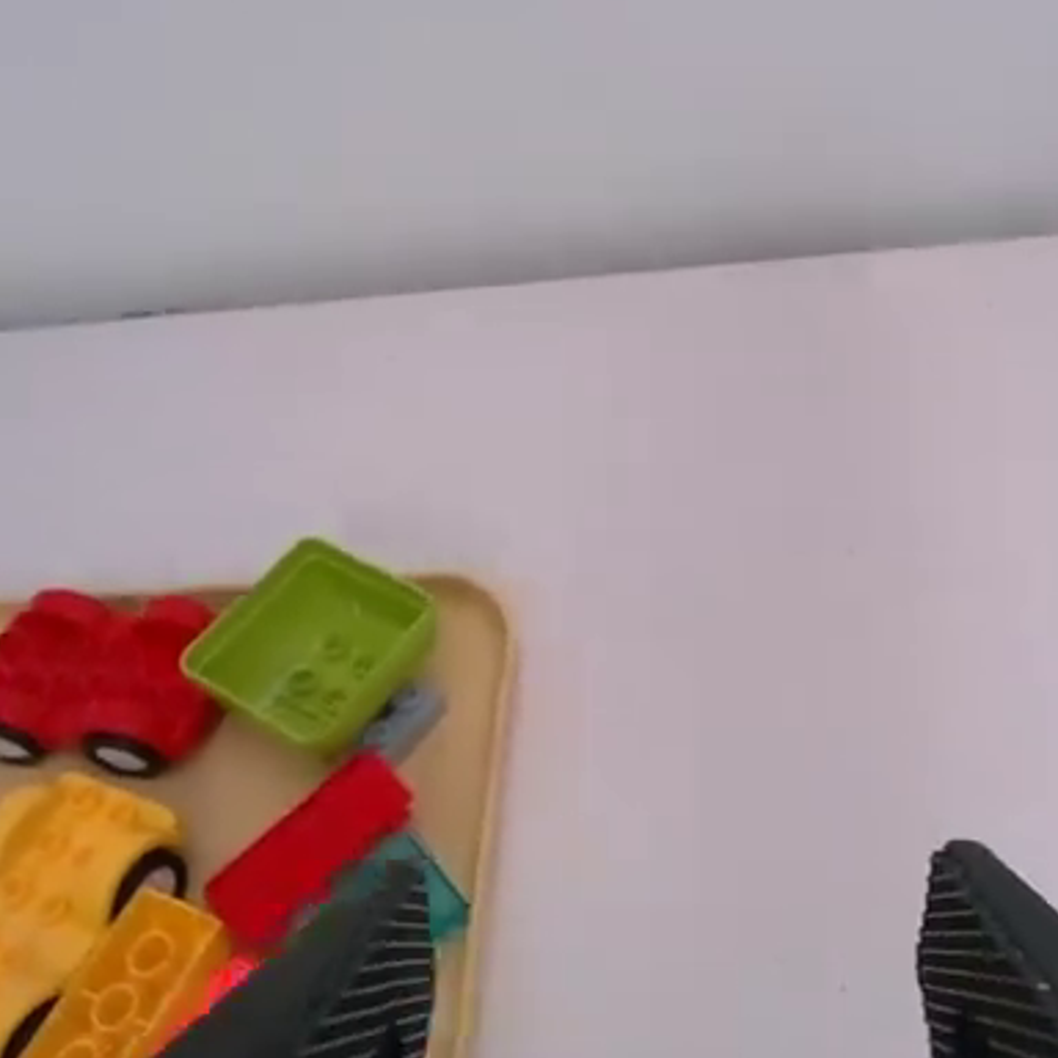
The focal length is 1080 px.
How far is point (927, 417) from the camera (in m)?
0.453
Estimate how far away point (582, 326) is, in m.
0.518
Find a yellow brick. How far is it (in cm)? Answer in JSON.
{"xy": [122, 1007], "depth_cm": 30.7}
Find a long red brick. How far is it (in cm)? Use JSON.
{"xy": [312, 852], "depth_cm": 32.2}
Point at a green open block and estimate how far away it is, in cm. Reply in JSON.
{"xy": [315, 640], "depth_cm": 37.3}
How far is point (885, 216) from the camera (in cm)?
54.1
